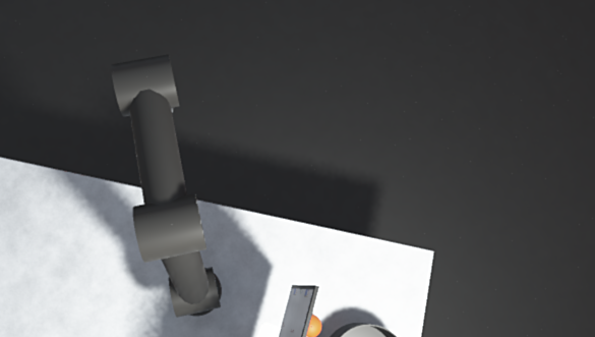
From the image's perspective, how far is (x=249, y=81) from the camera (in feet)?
7.418

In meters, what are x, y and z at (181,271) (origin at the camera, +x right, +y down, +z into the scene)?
(-0.214, 0.189, 1.026)

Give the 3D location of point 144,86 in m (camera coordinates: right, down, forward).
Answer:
(-0.267, -0.144, 0.978)

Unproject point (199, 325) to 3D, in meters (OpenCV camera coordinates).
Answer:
(-0.253, 0.405, 1.437)

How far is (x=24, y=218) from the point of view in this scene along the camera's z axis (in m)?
1.431

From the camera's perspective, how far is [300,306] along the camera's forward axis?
1127mm

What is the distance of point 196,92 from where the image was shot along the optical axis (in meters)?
2.224

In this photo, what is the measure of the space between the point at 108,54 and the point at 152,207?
1495mm

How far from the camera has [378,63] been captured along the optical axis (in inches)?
92.50

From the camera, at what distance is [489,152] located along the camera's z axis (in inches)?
91.96

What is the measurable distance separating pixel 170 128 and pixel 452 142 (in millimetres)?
1592

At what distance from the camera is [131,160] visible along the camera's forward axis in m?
2.136

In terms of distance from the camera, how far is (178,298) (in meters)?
1.239

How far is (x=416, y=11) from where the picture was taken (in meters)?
2.419
